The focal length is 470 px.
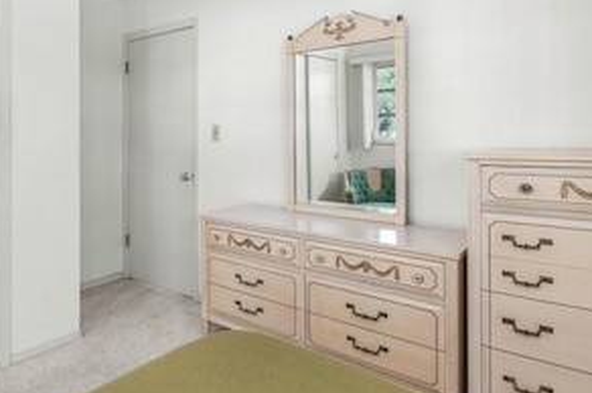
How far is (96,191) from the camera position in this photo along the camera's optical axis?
371 cm

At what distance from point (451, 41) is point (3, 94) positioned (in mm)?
2399

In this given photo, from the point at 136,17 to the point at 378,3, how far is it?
2136mm

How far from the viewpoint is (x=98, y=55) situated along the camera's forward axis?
11.8ft

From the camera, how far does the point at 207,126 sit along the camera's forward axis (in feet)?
11.2

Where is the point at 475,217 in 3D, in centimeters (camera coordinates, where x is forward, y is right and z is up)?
(208, 69, -6)

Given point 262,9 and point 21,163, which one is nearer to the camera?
point 21,163

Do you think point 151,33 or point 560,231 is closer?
point 560,231

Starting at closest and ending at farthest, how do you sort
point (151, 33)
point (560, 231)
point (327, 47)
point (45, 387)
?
point (560, 231) < point (45, 387) < point (327, 47) < point (151, 33)

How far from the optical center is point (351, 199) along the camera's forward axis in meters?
2.87

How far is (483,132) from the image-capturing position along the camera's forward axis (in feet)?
8.13

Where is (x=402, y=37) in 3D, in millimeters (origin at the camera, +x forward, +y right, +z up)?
(2542, 539, 870)

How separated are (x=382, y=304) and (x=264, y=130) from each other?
137cm

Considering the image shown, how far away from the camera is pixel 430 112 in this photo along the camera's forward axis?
260 cm

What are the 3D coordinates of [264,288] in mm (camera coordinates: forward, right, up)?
(2695, -211, -488)

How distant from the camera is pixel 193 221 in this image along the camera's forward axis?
362 cm

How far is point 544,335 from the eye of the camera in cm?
202

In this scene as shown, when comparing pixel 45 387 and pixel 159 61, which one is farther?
pixel 159 61

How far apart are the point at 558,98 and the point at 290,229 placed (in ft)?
4.48

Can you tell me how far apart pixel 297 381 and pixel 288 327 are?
4.31ft

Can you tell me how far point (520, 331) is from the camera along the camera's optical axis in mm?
2051

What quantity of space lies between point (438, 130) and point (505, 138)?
0.31m

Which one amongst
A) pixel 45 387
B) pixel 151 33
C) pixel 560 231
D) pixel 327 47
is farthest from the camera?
pixel 151 33
